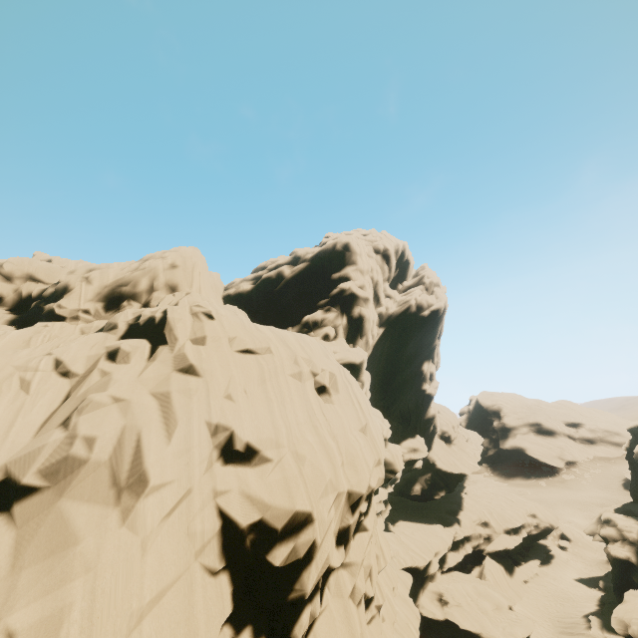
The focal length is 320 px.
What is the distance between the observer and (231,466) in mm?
11203

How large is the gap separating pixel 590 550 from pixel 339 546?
60.1 meters

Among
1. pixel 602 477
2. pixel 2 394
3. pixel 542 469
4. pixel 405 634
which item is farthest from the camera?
pixel 542 469

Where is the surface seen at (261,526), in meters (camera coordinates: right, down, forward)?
(-1.89, 6.86, 10.53)

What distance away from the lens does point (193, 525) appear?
9.45m

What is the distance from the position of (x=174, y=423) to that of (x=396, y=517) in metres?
44.7

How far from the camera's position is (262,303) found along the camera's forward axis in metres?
33.3

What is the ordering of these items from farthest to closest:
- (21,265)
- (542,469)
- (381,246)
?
(542,469)
(381,246)
(21,265)

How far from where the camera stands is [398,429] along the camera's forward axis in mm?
41688

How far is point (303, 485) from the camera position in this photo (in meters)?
11.5

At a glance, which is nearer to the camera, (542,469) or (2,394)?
(2,394)

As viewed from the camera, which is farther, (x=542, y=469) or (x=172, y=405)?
(x=542, y=469)

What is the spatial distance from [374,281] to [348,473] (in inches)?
1064

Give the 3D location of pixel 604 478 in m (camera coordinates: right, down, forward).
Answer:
(63.46, 35.55, 70.88)

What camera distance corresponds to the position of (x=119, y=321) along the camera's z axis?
17.0 meters

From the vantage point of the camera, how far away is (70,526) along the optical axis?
7816mm

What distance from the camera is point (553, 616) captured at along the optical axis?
1380 inches

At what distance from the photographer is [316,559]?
10742 millimetres

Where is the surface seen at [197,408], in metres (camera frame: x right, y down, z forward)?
(-4.13, 3.04, 10.88)

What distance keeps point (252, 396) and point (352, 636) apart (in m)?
9.06

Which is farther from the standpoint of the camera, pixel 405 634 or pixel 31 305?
pixel 31 305

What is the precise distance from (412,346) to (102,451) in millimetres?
37209

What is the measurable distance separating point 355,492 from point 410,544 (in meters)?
28.7
